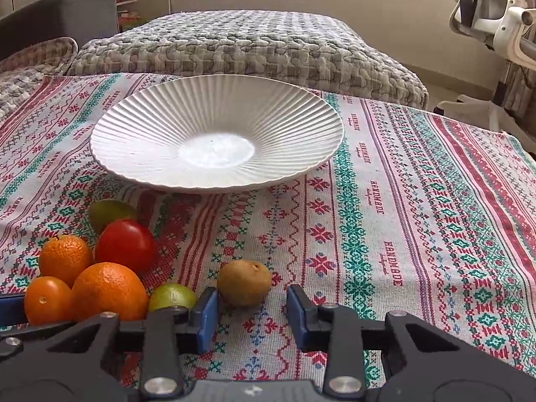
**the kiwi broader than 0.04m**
Nope

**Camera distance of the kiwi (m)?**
Approx. 0.152m

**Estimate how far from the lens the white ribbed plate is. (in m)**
Approx. 0.252m

